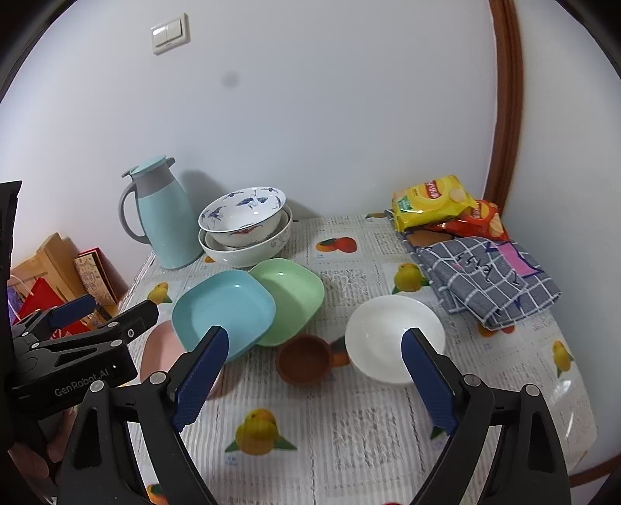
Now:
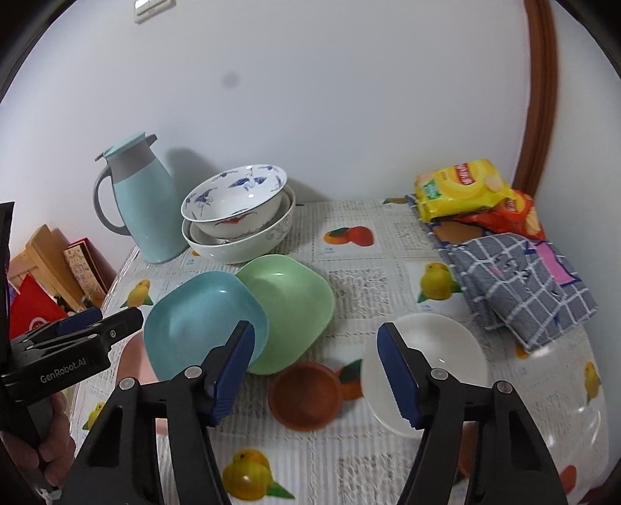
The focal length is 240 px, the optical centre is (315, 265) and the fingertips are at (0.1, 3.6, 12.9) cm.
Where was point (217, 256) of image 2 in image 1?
[229, 261]
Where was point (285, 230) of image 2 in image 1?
[285, 240]
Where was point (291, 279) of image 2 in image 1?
[290, 277]
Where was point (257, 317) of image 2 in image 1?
[267, 304]
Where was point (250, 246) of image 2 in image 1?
[259, 252]
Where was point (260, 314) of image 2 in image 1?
[269, 301]
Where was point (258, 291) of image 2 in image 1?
[264, 287]
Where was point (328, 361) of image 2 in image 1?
[321, 338]
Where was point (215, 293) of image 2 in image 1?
[232, 287]
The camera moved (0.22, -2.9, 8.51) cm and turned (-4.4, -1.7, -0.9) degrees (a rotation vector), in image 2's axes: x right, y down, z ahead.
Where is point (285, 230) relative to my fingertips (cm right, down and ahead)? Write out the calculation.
Match in image 1: (285, 240)
Lens distortion: small
Without the rotation = (285, 240) rotated by (4.4, 1.7, 0.9) degrees = (292, 221)
Disparity in y = 221 − 230 = -9 px, too small to triangulate
Depth ≈ 34.6 cm
Right of the camera = (x − centre x) × depth ÷ focal length = (285 − 315) × 34.6 ÷ 240 = -4.3 cm
Down from the camera = (y − centre y) × depth ÷ focal length = (230 − 265) × 34.6 ÷ 240 = -5.0 cm
From the fingertips = (right, down, depth) − fingertips = (-4.3, -5.0, 34.6) − (0.1, 3.6, 12.9) = (-4.4, -8.6, 21.7) cm
Is that point where the fingertips would close? no
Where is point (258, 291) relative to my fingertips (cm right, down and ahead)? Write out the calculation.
Match in image 1: (264, 287)
Lens distortion: small
Without the rotation = (264, 287) rotated by (4.4, 1.7, 0.9) degrees = (271, 268)
Disparity in y = 268 − 291 = -23 px
Pixels from centre = 268 − 265 = 3 px
Depth = (focal length × move down − pixels from centre × move ahead) ÷ disparity = (240 × (-2.9) − 3 × 8.51) ÷ (-23) = (-696 − 25.53) ÷ (-23) = -721.53 ÷ (-23) = 31.4 cm
Right of the camera ≈ -7.6 cm
Down from the camera ≈ 3.5 cm
From the fingertips = (right, down, depth) − fingertips = (-7.6, 3.5, 31.4) − (0.1, 3.6, 12.9) = (-7.7, -0.1, 18.5) cm
Is that point where the fingertips would close? no
